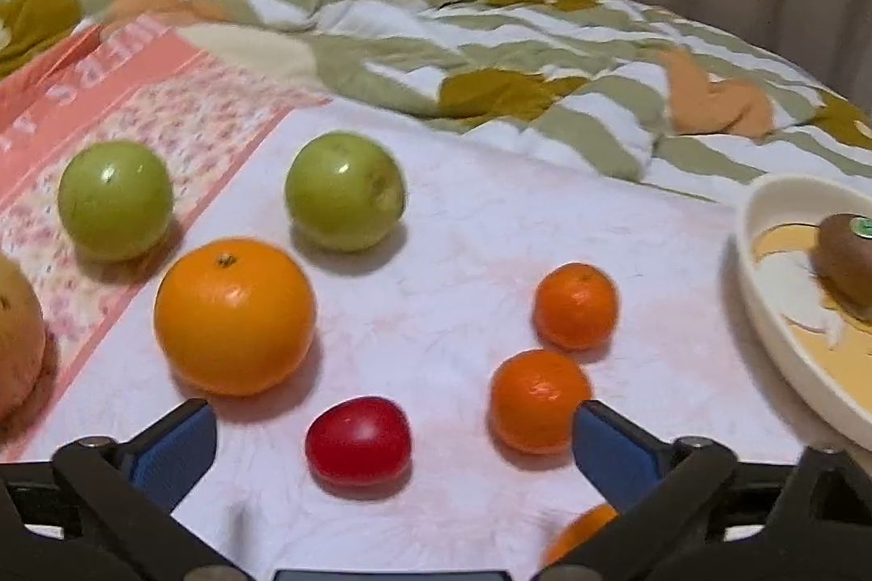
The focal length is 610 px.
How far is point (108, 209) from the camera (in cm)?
23.1
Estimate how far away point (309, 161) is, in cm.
25.2
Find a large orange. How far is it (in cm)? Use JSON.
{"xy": [235, 304], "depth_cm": 19.2}
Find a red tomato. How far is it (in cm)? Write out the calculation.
Location: (361, 443)
Edges: (307, 456), (409, 431)
Size in the image = √((409 - 307)² + (456 - 431)²) = 105 px
True size ≈ 3.4 cm
Depth = focal length · true size / size in the image = 610 · 3.4 / 105 = 19.8 cm
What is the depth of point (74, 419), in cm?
19.9
